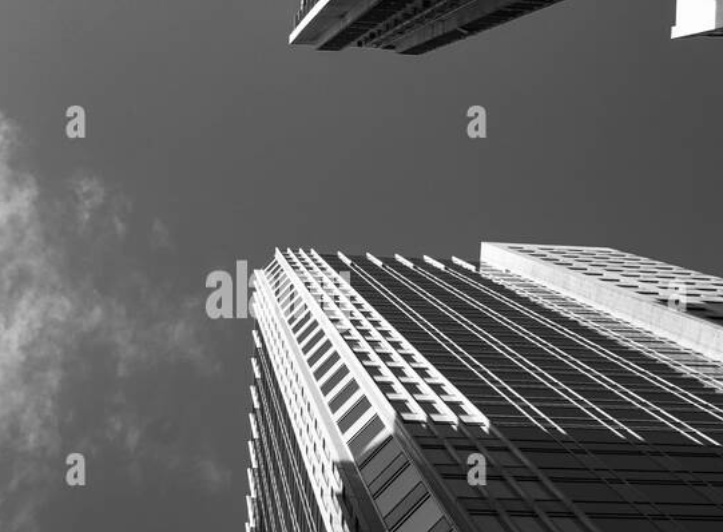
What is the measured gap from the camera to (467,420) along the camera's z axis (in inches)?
1543

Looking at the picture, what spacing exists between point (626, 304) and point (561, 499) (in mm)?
37349

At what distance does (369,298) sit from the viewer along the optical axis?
2729 inches

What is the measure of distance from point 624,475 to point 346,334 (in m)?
23.5

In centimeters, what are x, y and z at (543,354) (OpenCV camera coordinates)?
(1033, 527, 5392)

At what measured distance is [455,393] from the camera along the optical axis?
4356 cm

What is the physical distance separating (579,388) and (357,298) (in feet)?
81.9

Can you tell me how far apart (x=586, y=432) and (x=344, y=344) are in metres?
17.2

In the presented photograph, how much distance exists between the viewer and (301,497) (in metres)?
52.9

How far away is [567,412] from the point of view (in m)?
41.4

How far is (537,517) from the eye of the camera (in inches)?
1170

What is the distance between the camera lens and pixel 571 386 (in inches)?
1822

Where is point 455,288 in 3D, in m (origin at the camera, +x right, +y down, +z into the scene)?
(7.62, 2.07, 77.98)

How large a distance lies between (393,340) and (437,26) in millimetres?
23523

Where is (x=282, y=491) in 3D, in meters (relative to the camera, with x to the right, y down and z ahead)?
(-5.54, 15.82, 62.96)

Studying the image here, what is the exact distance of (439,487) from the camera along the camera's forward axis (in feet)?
103

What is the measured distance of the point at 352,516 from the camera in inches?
1436

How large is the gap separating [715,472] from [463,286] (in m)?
45.1
